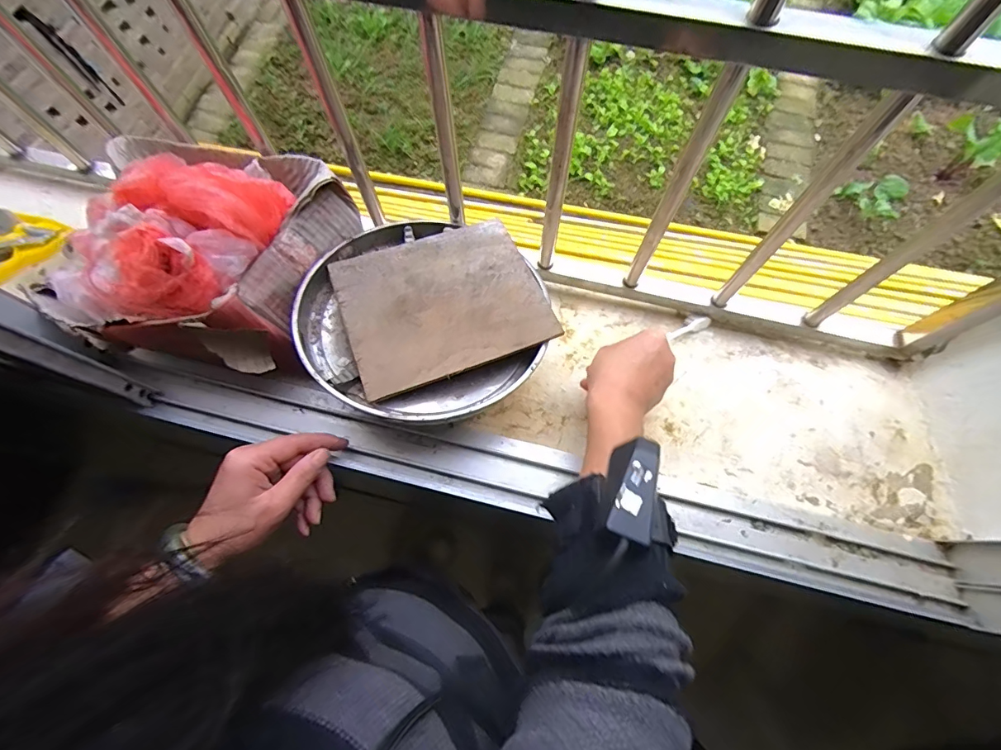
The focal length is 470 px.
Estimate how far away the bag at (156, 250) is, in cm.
41.2
